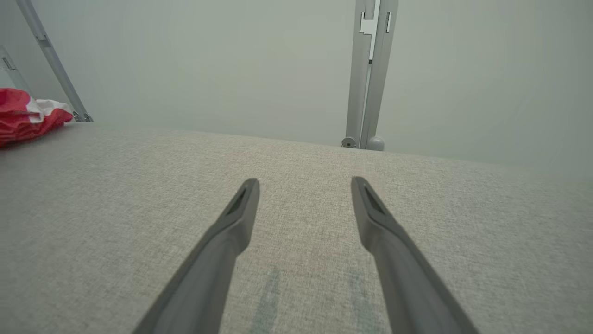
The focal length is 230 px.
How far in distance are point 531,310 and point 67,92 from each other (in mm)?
1256

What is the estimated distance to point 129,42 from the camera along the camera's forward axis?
24.88 inches

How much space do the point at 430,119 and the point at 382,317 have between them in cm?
49.5

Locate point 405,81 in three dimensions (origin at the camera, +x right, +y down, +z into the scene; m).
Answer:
(0.232, -0.179, 0.481)

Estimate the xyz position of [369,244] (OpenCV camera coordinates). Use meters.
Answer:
(0.027, 0.029, 0.086)

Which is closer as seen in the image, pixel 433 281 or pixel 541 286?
pixel 433 281

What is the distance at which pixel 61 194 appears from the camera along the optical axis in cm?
22.0

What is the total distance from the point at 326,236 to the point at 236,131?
0.580m

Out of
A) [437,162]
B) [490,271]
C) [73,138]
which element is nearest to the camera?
[490,271]

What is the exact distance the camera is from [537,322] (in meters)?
0.114

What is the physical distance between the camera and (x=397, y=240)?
0.244ft

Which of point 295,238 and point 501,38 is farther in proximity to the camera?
point 501,38

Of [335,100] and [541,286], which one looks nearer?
[541,286]

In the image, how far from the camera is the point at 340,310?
0.410 ft

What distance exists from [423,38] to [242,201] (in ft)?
1.647

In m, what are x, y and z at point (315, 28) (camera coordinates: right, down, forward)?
(0.040, -0.288, 0.475)

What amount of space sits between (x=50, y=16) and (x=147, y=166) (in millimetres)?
873

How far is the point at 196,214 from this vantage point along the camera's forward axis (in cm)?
19.0

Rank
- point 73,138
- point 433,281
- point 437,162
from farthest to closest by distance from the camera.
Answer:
point 73,138
point 437,162
point 433,281

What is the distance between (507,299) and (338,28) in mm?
491

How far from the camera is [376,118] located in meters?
0.544

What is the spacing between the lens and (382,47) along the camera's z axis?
18.21 inches

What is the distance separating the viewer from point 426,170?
0.246 meters
